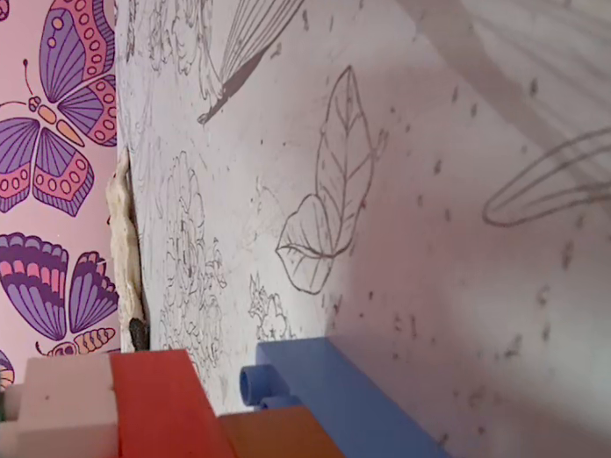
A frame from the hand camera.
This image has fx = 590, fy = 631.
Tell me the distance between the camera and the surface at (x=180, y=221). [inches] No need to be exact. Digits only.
13
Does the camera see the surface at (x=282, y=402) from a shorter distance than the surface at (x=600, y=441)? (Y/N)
N
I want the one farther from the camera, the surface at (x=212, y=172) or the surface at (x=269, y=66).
surface at (x=212, y=172)
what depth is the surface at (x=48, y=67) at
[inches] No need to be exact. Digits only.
26
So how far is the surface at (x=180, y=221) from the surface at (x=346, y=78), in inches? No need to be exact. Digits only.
8
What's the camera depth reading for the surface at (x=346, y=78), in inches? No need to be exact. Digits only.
6
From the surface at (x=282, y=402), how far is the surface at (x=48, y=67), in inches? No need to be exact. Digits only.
26
